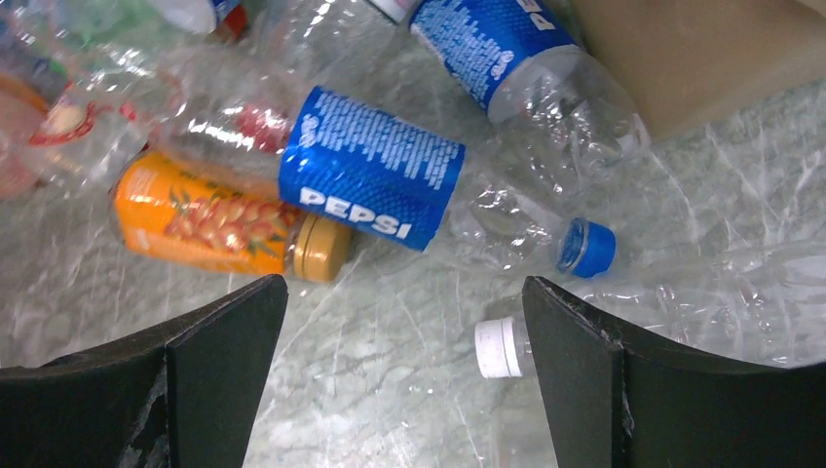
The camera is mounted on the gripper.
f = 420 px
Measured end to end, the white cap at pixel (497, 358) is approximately 0.028m.
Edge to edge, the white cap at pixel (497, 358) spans 0.020m.
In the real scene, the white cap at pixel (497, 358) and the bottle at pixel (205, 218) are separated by 0.160m, point to point.
